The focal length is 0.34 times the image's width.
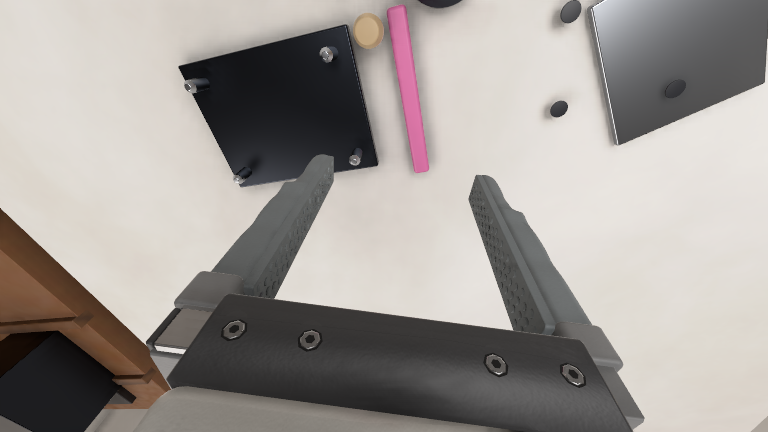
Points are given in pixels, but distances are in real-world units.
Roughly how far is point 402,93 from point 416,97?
0.015 m

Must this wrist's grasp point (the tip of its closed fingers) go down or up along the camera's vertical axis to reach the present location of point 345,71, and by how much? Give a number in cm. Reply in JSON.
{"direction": "up", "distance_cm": 11.9}

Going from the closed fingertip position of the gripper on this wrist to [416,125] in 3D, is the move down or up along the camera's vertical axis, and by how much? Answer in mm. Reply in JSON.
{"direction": "up", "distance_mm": 73}

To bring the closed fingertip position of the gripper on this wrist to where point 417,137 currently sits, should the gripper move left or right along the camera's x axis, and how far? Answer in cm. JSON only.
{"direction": "right", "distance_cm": 2.5}

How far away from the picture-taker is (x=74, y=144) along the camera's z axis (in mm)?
358

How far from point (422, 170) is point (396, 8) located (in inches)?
6.06

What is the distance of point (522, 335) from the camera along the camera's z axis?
0.204ft

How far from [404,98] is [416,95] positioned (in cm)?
1.2

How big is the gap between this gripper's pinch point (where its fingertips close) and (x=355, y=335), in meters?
0.119

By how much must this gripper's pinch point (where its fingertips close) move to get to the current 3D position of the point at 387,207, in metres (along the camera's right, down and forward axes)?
(-0.006, 0.011, 0.206)

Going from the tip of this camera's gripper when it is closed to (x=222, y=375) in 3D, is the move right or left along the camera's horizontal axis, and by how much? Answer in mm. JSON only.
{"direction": "left", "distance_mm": 39}

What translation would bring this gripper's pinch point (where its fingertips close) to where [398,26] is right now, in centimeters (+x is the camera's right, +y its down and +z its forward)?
(0.2, -14.6, 8.6)

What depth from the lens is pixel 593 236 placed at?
0.371 metres

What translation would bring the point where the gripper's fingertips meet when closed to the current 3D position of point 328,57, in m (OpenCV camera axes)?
(-0.060, -0.117, 0.083)

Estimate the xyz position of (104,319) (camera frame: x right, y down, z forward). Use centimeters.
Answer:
(-56.4, 20.9, 57.3)

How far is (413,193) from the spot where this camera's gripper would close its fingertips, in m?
0.193

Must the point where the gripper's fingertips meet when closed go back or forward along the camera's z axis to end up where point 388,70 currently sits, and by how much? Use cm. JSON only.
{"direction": "forward", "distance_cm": 11.8}

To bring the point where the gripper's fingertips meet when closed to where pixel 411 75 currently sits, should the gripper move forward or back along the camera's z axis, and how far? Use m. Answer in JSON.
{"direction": "forward", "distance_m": 0.107}

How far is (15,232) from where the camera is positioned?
0.467 metres

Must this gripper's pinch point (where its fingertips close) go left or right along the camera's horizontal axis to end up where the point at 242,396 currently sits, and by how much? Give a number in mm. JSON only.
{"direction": "left", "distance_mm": 34}
